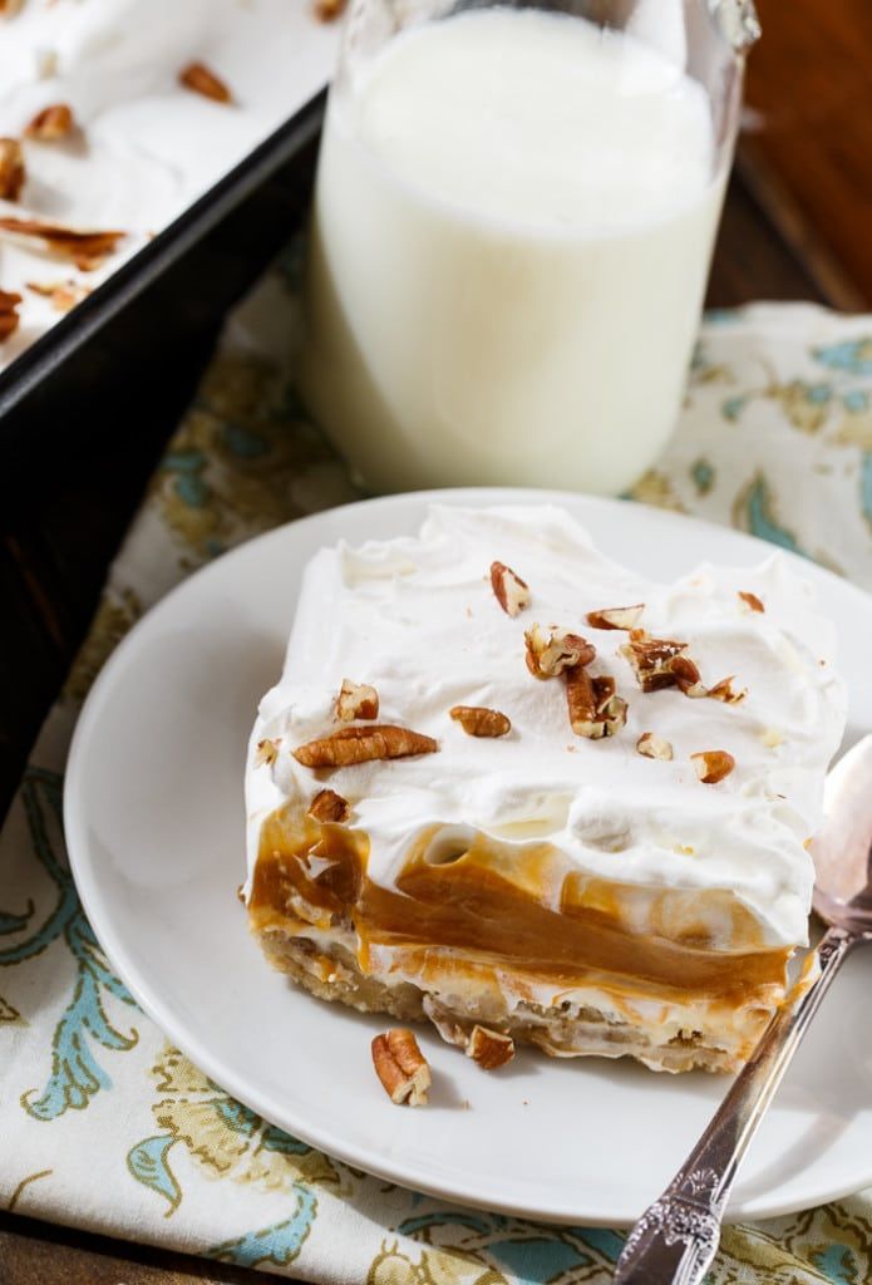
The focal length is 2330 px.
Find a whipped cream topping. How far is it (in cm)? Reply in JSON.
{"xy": [543, 763], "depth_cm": 31.5}
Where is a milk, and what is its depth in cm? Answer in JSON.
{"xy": [510, 255], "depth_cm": 37.1}
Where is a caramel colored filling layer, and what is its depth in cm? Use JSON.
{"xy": [492, 916], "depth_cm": 31.3}
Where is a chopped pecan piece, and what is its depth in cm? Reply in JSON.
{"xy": [364, 746], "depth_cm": 31.2}
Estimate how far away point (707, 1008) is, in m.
0.314
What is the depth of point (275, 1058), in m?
0.312
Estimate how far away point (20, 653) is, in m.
0.371
